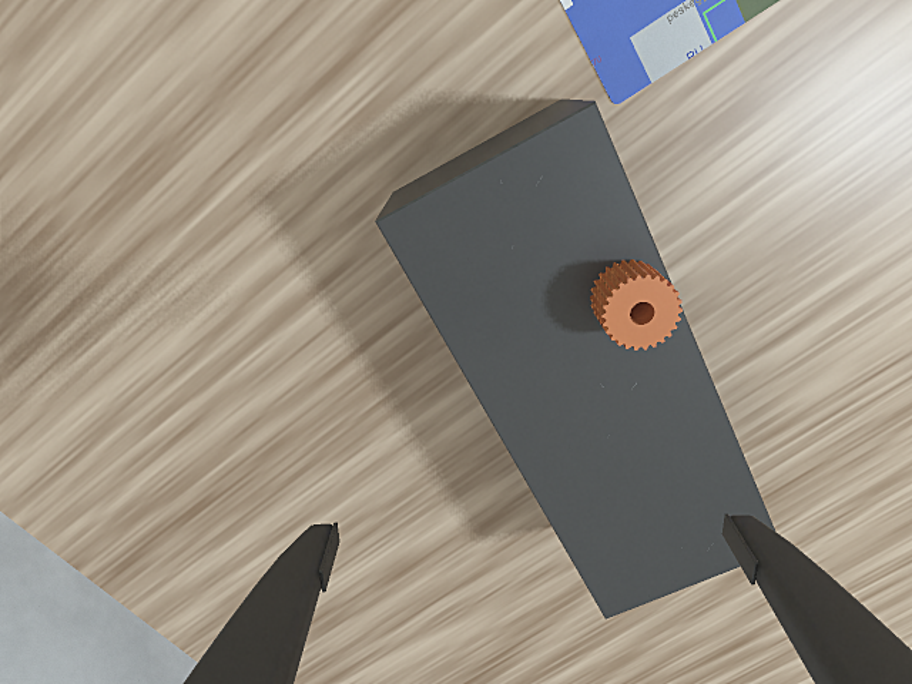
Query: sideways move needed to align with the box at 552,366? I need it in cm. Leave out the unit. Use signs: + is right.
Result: +2.2
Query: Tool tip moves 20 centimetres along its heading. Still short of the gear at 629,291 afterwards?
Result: Nope.
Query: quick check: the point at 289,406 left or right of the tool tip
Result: left
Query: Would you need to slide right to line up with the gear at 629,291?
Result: Yep.
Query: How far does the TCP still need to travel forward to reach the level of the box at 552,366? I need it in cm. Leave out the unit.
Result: 12.7
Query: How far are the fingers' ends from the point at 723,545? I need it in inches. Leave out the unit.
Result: 7.8
